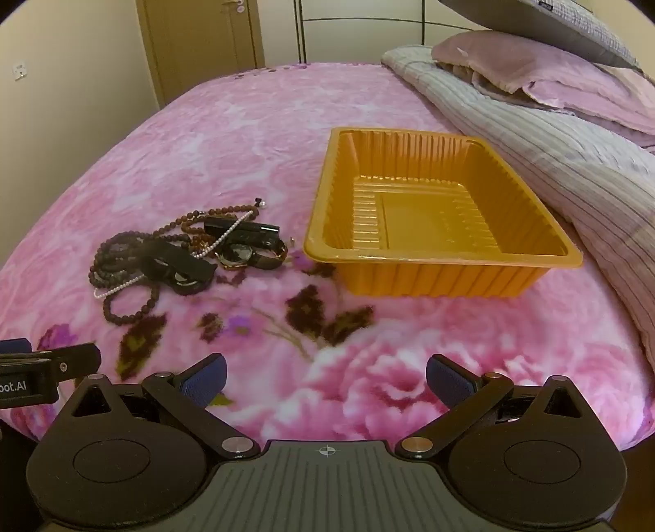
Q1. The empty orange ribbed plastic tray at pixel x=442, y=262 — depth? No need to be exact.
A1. The camera is 188 millimeters from the empty orange ribbed plastic tray at pixel x=442, y=262.

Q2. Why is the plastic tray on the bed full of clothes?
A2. The tray isn't full of clothes; it is empty.

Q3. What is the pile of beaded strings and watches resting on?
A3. the pink floral bedsheet

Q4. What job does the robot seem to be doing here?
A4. It seems to be getting ready to put the pile of watches and beads into a tray.

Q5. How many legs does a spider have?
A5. A spider has eight legs.

